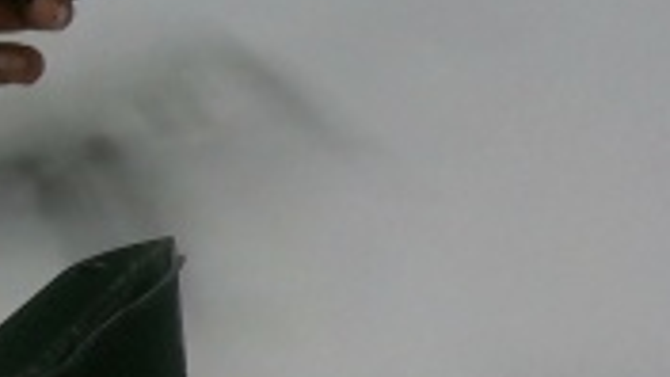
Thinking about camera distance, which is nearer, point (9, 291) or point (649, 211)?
point (649, 211)

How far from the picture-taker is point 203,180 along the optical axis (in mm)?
368

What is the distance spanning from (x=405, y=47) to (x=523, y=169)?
0.12 metres

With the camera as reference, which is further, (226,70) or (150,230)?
(226,70)

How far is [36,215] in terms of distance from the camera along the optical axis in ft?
1.24

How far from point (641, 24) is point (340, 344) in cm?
22.4

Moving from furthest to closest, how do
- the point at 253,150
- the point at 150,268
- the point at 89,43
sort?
the point at 89,43, the point at 253,150, the point at 150,268

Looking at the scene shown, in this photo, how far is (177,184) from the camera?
1.217 feet

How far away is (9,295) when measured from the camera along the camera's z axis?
337 millimetres

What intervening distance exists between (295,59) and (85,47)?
0.476 ft

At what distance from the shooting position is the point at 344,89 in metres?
0.40

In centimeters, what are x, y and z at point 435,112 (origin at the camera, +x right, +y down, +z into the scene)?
(4.5, -3.3, 36.8)

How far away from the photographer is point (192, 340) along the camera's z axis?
291mm

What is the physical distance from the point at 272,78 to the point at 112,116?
8.3cm

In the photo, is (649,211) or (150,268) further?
(649,211)

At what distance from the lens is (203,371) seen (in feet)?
0.91

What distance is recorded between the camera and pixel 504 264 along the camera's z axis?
0.926ft

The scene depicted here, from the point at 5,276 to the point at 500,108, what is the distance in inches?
8.51

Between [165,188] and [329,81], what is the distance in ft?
0.32

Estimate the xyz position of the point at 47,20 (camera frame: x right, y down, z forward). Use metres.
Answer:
(-0.113, -0.066, 0.349)

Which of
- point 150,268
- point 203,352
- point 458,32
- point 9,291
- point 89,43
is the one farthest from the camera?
point 89,43

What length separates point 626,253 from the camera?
0.27m

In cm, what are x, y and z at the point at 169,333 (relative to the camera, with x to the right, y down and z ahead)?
(-1.7, 1.5, 8.9)
